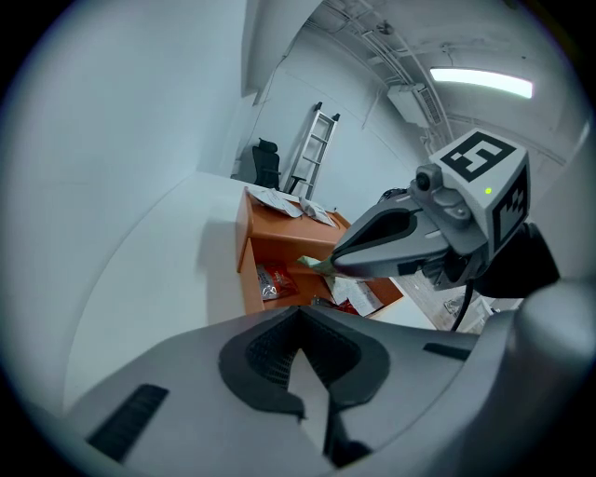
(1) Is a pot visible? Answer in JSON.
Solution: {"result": false}
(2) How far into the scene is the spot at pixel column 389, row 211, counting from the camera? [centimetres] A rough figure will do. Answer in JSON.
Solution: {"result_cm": 14}
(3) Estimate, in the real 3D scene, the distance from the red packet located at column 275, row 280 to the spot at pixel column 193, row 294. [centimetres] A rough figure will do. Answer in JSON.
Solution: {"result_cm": 11}
